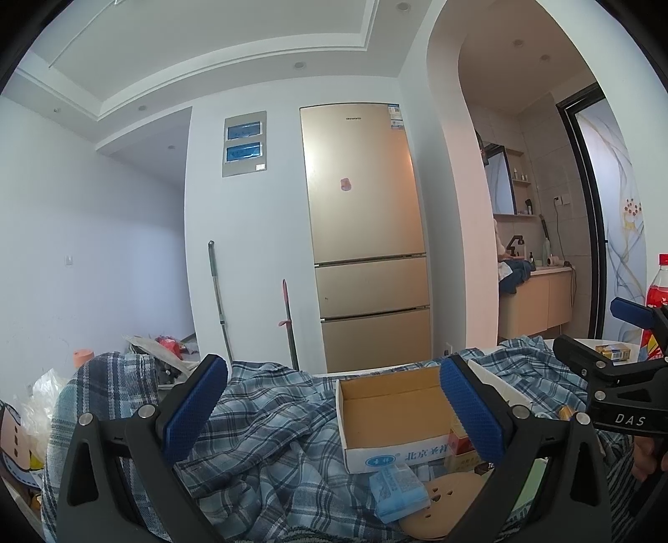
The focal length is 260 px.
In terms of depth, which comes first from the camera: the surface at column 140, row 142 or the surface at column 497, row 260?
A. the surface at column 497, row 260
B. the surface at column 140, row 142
A
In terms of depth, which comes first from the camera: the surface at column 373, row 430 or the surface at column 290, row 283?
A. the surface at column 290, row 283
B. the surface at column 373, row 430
B
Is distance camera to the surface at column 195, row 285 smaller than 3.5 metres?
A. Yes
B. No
A
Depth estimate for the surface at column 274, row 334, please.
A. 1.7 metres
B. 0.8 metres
A
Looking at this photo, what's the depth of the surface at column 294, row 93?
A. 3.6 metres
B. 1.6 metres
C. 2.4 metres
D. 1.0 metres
B
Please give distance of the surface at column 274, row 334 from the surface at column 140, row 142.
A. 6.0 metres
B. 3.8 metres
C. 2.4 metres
C
